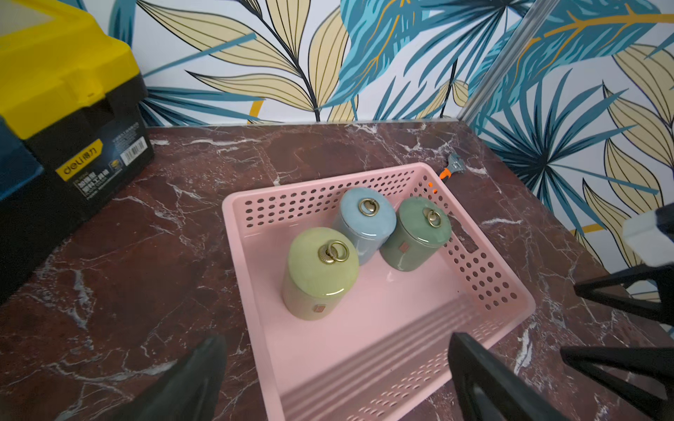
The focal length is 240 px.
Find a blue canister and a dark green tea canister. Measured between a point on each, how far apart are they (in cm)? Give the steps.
Blue canister: pixel (366, 216), depth ≈ 29.8 cm
Dark green tea canister: pixel (422, 231), depth ≈ 31.7 cm
Offset across the image ≈ 8.0 cm
Depth offset = 31.7 - 29.8 = 1.9 cm
Total distance = √(offset across the image² + depth offset²) = √(8.0² + 1.9²) = 8.2 cm
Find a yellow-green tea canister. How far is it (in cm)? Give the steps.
Position in the image: (321, 271)
Edges: (286, 267), (355, 281)
Apparent size = √((355 - 286)² + (281 - 267)²) = 70 px
Physical size ≈ 7.3 cm
Distance from the camera = focal length × physical size / apparent size = 240 × 7.3 / 70 = 25.0 cm
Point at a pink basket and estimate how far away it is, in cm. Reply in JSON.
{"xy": [354, 366], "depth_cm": 28.5}
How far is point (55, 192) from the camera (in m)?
0.249
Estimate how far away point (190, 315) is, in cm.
27.2
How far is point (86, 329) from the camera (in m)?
0.242
